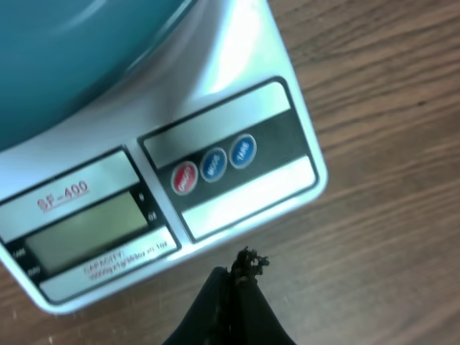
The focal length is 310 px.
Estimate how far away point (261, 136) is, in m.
0.139
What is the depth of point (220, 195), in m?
0.144
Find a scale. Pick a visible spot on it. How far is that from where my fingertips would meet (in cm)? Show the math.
Where the fingertips would meet: pixel (232, 283), depth ≈ 9.5 cm
Scale: pixel (183, 161), depth ≈ 13.7 cm
Forward = object depth − fingertip depth = 13.7 − 9.5 = 4.2 cm
Right of the fingertips ≈ -2.2 cm
Down from the fingertips ≈ -3.9 cm
Straight-line distance = √(forward² + right² + down²) = √(4.2² + (-2.2)² + (-3.9)²) = 6.1 cm
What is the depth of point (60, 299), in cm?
14.6
